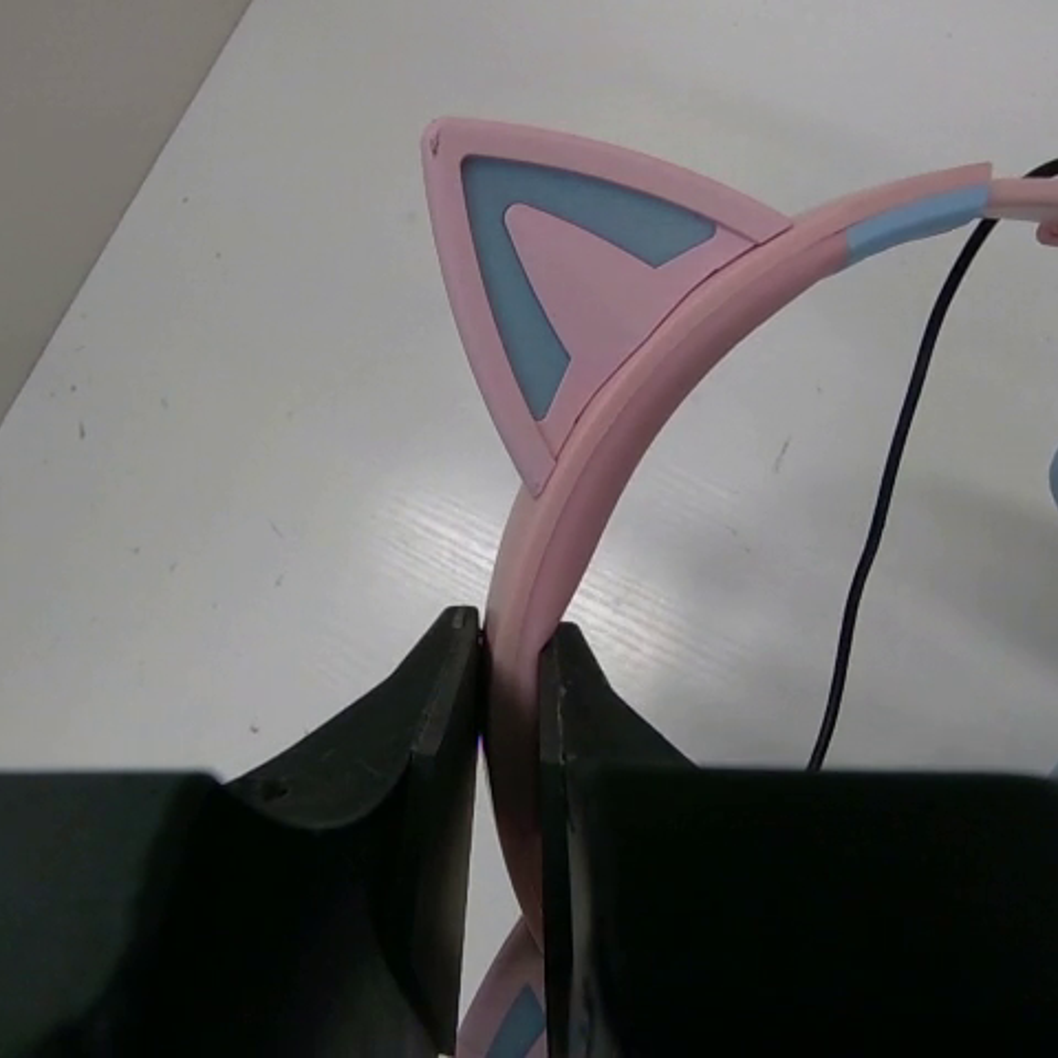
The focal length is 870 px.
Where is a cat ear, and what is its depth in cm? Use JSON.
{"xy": [574, 241], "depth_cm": 12.1}
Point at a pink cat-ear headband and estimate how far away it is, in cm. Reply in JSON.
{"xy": [607, 274], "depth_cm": 12.1}
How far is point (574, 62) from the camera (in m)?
0.427
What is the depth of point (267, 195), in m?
0.448
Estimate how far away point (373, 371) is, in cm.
41.6
